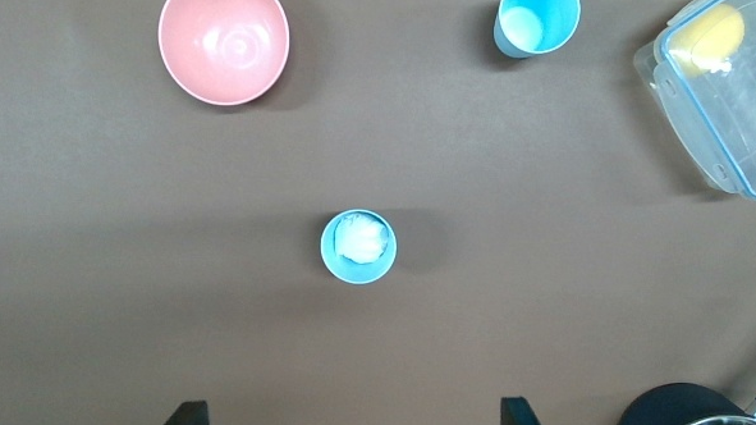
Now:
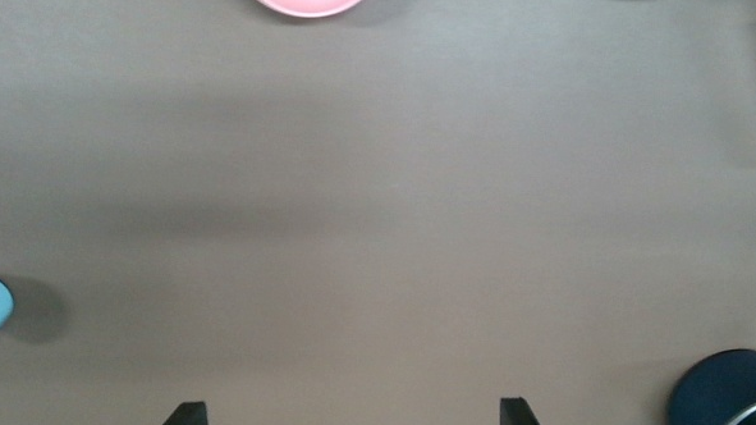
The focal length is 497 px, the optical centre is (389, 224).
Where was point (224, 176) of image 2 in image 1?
[179, 238]
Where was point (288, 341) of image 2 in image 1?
[239, 386]
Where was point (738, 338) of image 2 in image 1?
[674, 373]
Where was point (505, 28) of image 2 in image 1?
[400, 103]
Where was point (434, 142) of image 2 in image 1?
[351, 200]
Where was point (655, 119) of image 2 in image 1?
[545, 168]
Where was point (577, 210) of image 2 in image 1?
[488, 253]
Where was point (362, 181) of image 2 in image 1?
[293, 236]
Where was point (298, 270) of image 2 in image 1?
[244, 319]
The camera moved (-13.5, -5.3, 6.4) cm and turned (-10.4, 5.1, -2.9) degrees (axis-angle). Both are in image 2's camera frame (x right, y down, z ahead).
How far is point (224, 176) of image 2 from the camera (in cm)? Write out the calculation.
In image 1: (179, 238)
Lens distortion: small
Without the rotation = (179, 238) rotated by (10.4, -5.1, 2.9) degrees = (123, 133)
Shift in x = 123 - 224 = -101 px
Pixels from centre = 123 - 389 = -266 px
Depth = (focal length * move right - pixels from centre * move ahead) / shift = (497 * (-13.5) - (-266) * 6.4) / (-101) = (-6709.5 - (-1702.4)) / (-101) = -5007.1 / (-101) = 49.6 cm
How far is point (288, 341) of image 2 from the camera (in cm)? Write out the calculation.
In image 1: (239, 386)
Lens distortion: small
Without the rotation = (239, 386) rotated by (10.4, -5.1, 2.9) degrees = (191, 286)
Shift in x = 191 - 288 = -97 px
Pixels from centre = 191 - 389 = -198 px
Depth = (focal length * move right - pixels from centre * move ahead) / shift = (497 * (-13.5) - (-198) * 6.4) / (-97) = (-6709.5 - (-1267.2)) / (-97) = -5442.3 / (-97) = 56.1 cm
